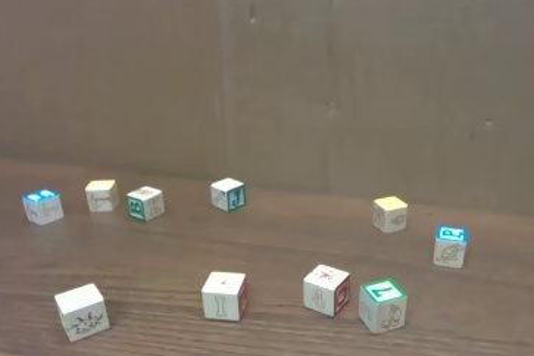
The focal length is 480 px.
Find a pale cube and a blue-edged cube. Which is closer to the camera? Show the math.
Pale cube: pixel (83, 314), depth ≈ 37.4 cm
Blue-edged cube: pixel (40, 202), depth ≈ 54.9 cm
Comparison: 37.4 < 54.9
Closer to the camera: pale cube
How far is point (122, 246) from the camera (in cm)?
51.6
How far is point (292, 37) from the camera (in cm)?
58.8
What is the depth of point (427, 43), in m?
0.549
